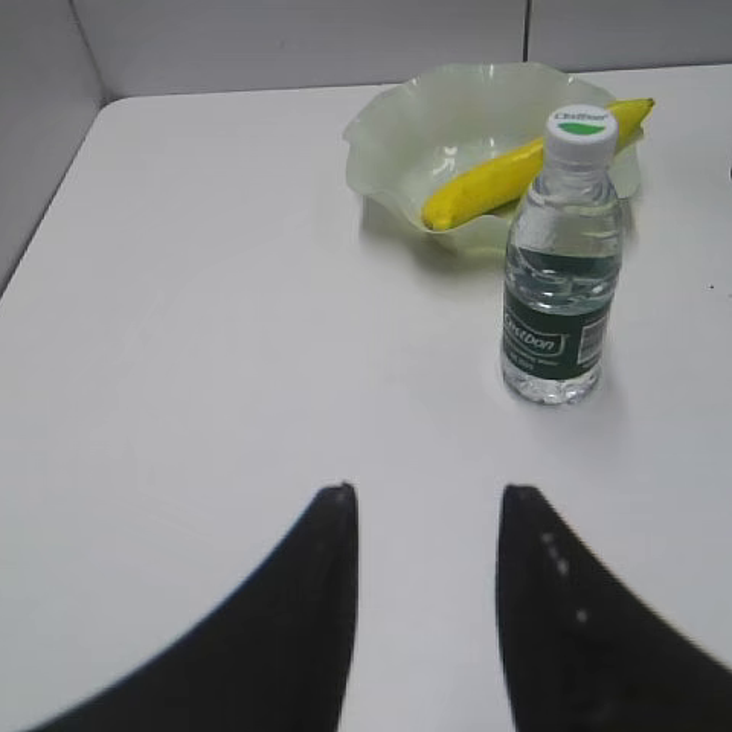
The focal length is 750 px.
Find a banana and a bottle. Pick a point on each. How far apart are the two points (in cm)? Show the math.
Banana: pixel (502, 179), depth ≈ 53.8 cm
Bottle: pixel (566, 232), depth ≈ 35.0 cm
Offset across the image ≈ 6.5 cm
Depth offset = 53.8 − 35.0 = 18.8 cm
Straight-line distance = √(offset across the image² + depth offset²) = √(6.5² + 18.8²) = 19.9 cm
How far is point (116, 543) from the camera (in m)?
0.392
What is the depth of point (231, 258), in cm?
54.6
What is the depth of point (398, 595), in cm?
36.4
